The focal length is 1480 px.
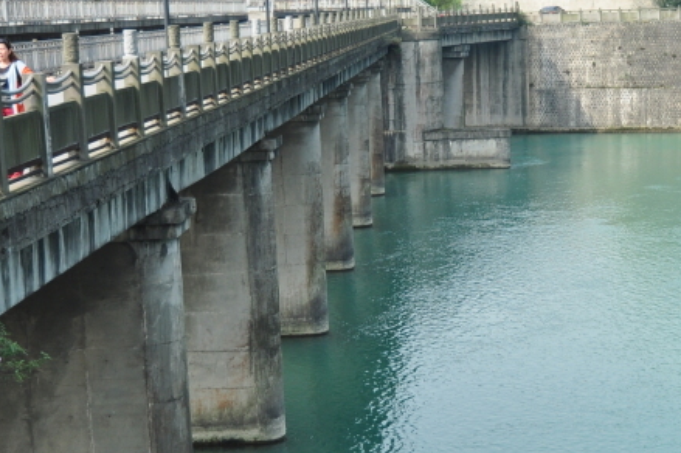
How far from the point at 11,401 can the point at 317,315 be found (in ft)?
64.5

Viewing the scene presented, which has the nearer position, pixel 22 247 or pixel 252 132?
pixel 22 247

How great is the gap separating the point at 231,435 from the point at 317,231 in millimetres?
8578

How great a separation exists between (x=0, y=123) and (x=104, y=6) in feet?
127

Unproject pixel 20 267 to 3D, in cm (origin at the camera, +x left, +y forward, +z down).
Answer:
(306, 1450, 40)

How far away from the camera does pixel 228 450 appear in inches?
1103

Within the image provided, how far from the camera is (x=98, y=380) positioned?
18457 mm

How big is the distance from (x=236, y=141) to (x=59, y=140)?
9860mm

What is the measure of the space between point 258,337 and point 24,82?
1180 centimetres

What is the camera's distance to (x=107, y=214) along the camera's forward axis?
17.3 meters

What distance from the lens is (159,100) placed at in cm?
1978

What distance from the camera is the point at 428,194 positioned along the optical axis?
6471 cm

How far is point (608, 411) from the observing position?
30421mm

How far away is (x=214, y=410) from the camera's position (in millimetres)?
27800

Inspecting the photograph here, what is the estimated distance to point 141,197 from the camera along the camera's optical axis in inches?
738

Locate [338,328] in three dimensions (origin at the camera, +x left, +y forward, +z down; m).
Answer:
(0.04, 38.82, 2.67)

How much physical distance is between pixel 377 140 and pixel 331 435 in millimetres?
36463

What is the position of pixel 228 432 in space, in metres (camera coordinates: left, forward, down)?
(2.11, 28.03, 3.89)

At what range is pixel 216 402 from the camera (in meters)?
27.8

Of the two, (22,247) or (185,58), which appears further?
(185,58)

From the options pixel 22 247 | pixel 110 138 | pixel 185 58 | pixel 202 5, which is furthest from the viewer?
pixel 202 5

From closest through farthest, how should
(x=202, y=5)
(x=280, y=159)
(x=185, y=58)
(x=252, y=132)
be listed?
(x=185, y=58) < (x=252, y=132) < (x=280, y=159) < (x=202, y=5)

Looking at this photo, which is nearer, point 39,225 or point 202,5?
point 39,225
